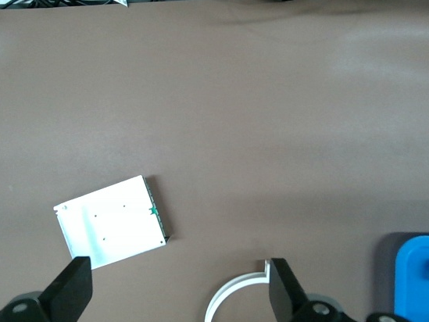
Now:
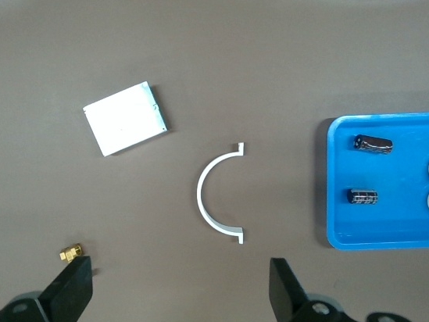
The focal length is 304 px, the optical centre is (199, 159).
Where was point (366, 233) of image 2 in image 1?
out of view
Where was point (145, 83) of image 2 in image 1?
[141, 177]
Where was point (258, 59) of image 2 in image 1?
[297, 146]
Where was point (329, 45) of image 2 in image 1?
[398, 132]
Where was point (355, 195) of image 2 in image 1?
out of view
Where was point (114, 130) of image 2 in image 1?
[94, 239]
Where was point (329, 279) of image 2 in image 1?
out of view
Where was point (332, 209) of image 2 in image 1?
out of view
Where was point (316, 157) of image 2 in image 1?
[375, 286]
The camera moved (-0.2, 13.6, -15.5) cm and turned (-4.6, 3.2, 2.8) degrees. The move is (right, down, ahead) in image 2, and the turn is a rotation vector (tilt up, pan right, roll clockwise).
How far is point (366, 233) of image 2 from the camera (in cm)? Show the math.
Match in image 1: out of view, so can't triangulate
Depth by eye ≈ 61.7 cm
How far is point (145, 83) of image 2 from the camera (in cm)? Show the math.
Match in image 1: (141, 177)
Lens distortion: small
With the camera's turn undone = (141, 177) rotated by (4.6, -3.2, -2.8) degrees = (124, 156)
Parallax in y = 156 - 83 = 73 px
Pixels from centre = 156 - 159 = -3 px
Depth = (focal length × move down - pixels from centre × move ahead) / parallax = (304 × 13.6 - (-3) × (-15.5)) / 73 = (4134.4 - 46.5) / 73 = 4087.9 / 73 = 56.0 cm
